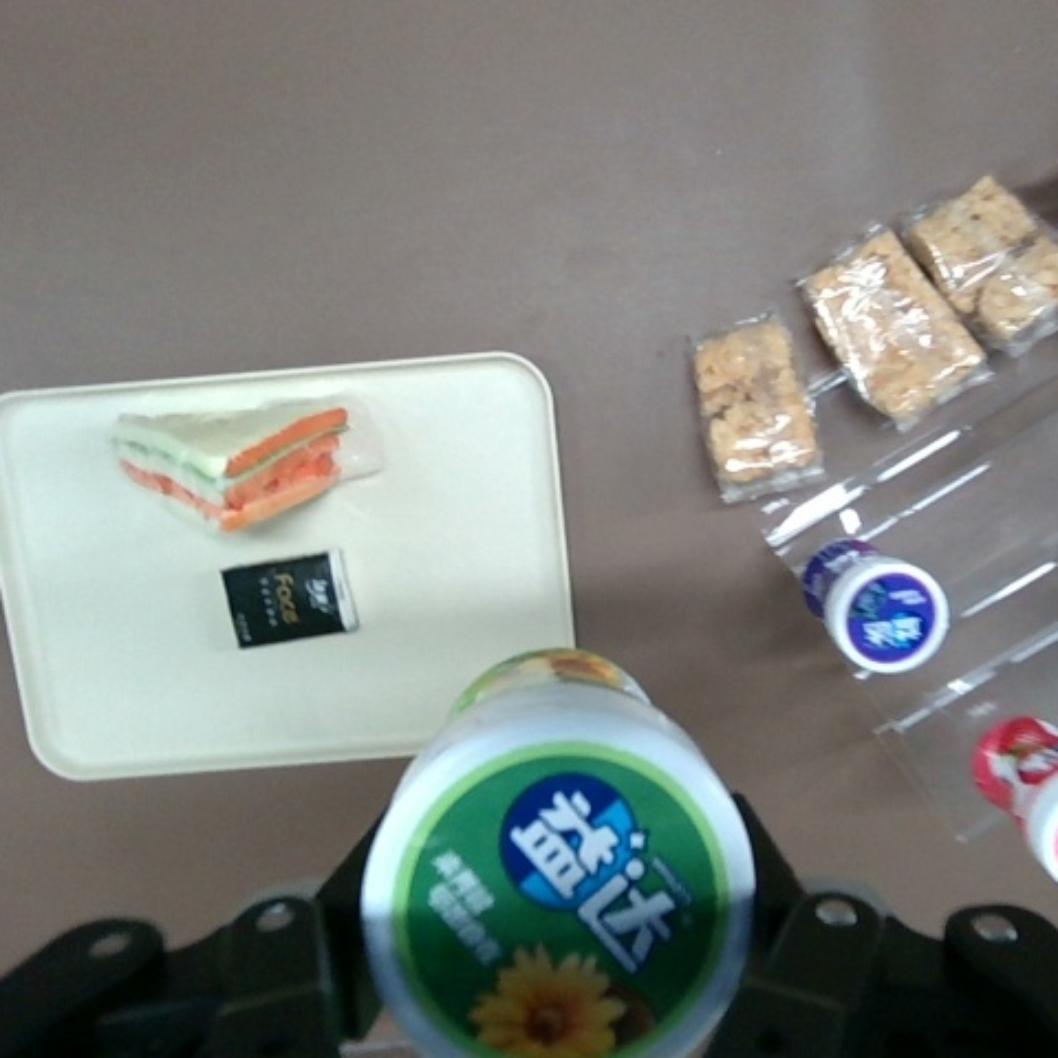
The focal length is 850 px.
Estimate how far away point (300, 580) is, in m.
0.54
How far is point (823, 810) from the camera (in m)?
0.60
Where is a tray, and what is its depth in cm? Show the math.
Location: (139, 684)
Opposite edges: (2, 591), (564, 543)
Size in pixels = √((564 − 2)² + (591 − 543)²) = 564 px
Real size ≈ 38.2 cm
Distance from the camera = focal length × real size / size in pixels = 850 × 38.2 / 564 = 57.6 cm
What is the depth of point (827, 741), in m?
0.59
